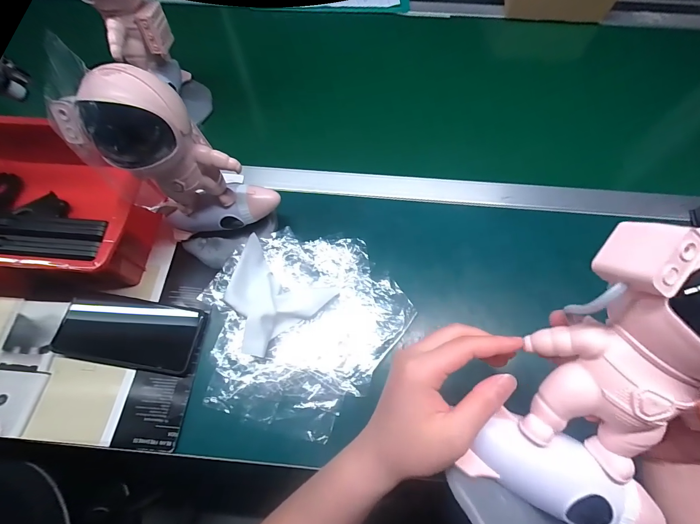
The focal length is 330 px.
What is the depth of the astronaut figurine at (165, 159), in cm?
34.5
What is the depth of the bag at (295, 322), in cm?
40.1
